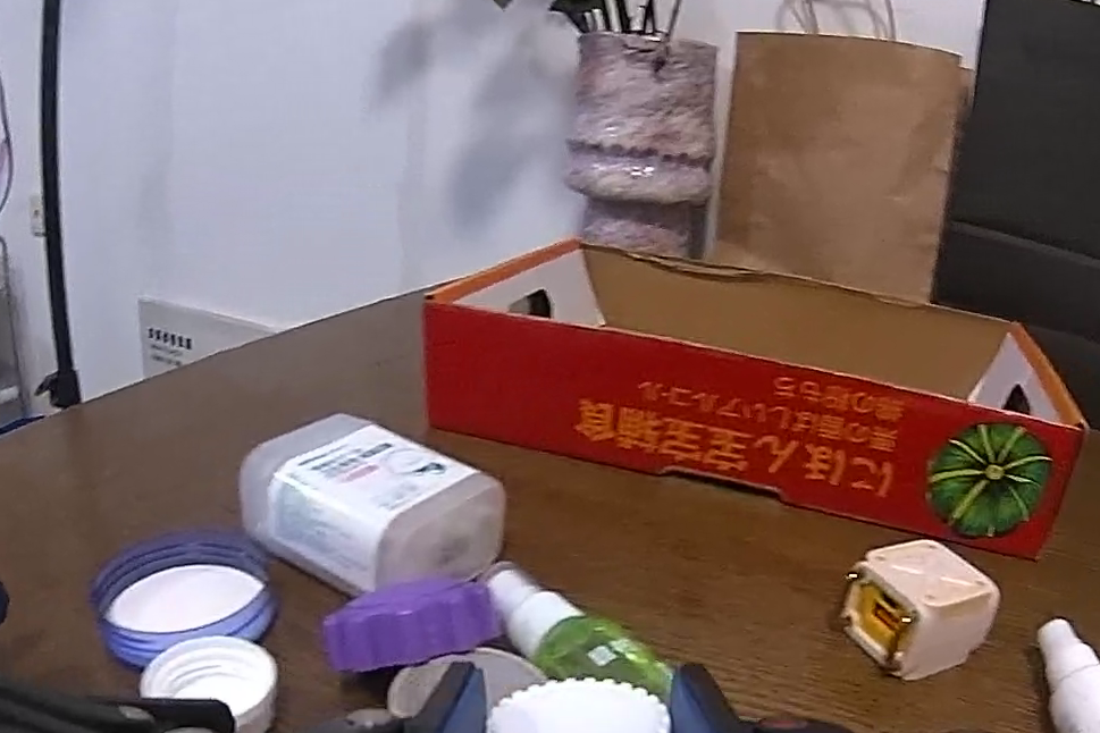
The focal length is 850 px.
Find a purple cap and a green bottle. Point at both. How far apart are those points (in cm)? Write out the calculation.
Purple cap: pixel (408, 620), depth ≈ 23.3 cm
Green bottle: pixel (565, 640), depth ≈ 24.6 cm
Offset in the image plane ≈ 4.5 cm
Depth offset = 24.6 − 23.3 = 1.3 cm
Straight-line distance = √(offset in the image plane² + depth offset²) = √(4.5² + 1.3²) = 4.7 cm
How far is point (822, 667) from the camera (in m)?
0.29
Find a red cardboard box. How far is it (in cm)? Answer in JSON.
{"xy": [925, 420], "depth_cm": 35.7}
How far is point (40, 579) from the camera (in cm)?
28.9
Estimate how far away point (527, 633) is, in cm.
25.9
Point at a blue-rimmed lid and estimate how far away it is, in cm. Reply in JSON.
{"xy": [168, 589], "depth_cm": 28.8}
